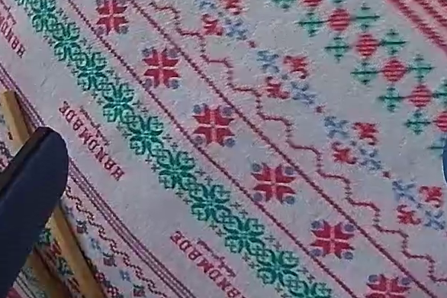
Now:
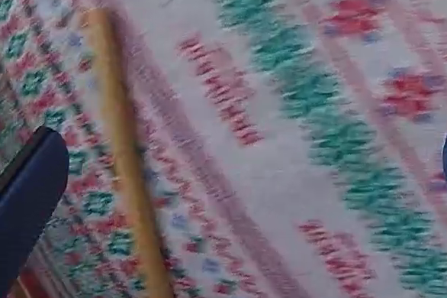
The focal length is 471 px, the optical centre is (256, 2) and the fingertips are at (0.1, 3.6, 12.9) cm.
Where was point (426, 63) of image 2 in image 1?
[219, 96]
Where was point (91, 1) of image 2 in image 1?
[1, 87]
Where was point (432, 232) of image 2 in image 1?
[268, 235]
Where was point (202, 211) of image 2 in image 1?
[105, 233]
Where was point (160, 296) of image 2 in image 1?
out of view
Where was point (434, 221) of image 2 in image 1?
[266, 225]
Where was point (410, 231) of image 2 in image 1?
[250, 234]
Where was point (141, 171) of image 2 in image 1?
[61, 208]
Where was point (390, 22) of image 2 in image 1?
[185, 69]
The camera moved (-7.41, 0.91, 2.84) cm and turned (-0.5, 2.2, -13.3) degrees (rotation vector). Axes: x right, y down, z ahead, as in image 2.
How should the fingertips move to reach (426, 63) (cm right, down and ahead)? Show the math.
Same point in image 1: (219, 96)
Lens distortion: large, but it has little effect on this depth
Corrected for the turn = (219, 96) rotated by (0.5, -2.2, 13.3) degrees = (181, 79)
Disparity in x = 181 − 426 = -245 px
Pixels from centre = 181 − 256 = -75 px
Depth = (focal length × move right − pixels from centre × move ahead) ÷ disparity = (471 × (-7.41) − (-75) × 2.84) ÷ (-245) = (-3490.11 − (-213)) ÷ (-245) = -3277.11 ÷ (-245) = 13.4 cm
Right of the camera ≈ 5.1 cm
Down from the camera ≈ 1.8 cm
From the fingertips = (right, down, depth) − fingertips = (5.1, 1.8, 13.4) − (0.1, 3.6, 12.9) = (5.0, -1.8, 0.5) cm
Between the fingers? maybe
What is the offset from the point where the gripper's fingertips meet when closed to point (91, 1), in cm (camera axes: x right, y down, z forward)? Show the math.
Same point in image 1: (1, 87)
Lens distortion: too large to triangulate
Estimated depth ≈ 16.6 cm
Right of the camera ≈ -6.1 cm
Down from the camera ≈ 0.0 cm
From the fingertips = (right, down, depth) − fingertips = (-6.1, 0.0, 16.6) − (0.1, 3.6, 12.9) = (-6.2, -3.6, 3.7) cm
Between the fingers? no
